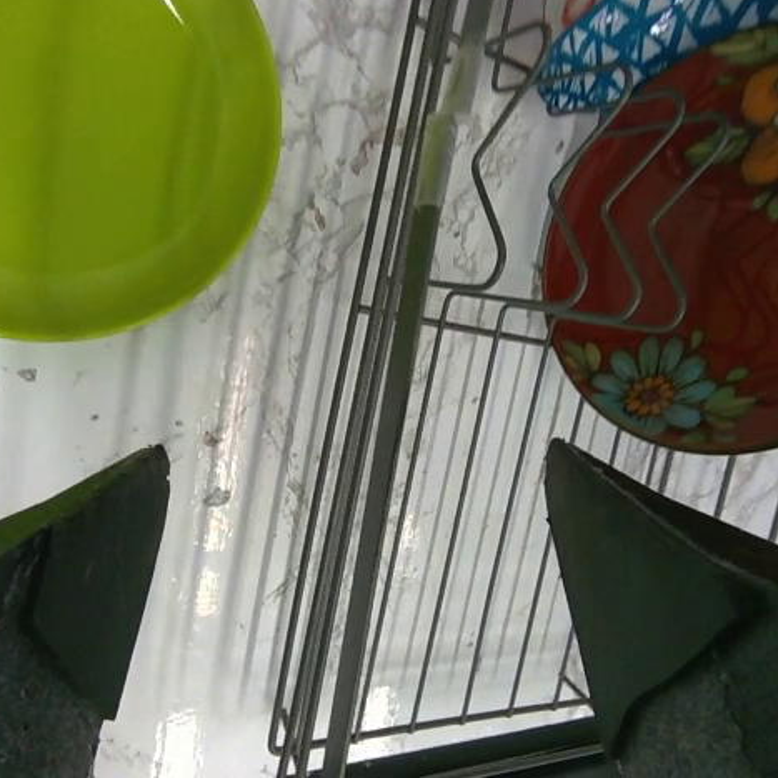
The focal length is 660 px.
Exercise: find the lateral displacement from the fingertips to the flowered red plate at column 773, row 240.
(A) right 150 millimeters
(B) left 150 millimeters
A
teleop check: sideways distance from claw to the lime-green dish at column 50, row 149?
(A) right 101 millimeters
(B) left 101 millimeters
B
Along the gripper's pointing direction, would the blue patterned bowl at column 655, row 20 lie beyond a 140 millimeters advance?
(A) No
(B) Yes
B
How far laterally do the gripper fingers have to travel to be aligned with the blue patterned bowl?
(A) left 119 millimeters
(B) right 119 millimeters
B
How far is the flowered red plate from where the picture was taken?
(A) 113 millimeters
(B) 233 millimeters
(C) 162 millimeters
B
